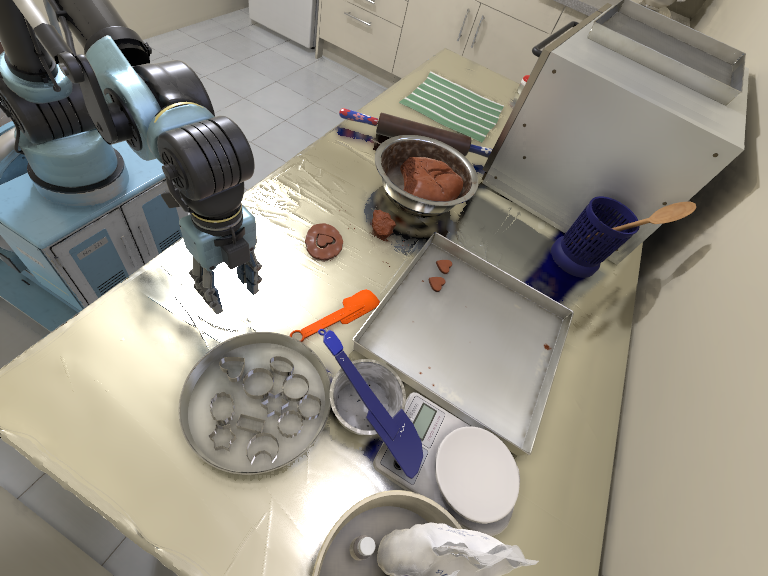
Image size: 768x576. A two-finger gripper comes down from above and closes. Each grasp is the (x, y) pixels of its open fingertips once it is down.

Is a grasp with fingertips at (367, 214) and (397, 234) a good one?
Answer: Yes

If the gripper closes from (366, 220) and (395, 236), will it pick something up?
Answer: Yes

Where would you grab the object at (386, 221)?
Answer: [[367, 220], [396, 234]]

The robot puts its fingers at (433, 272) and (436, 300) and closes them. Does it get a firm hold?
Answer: Yes

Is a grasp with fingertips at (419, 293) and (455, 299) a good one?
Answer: No

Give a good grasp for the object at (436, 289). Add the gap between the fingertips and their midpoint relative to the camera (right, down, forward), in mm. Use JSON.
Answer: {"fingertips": [[422, 278], [446, 291]], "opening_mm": 58, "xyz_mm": [110, -6, 856]}

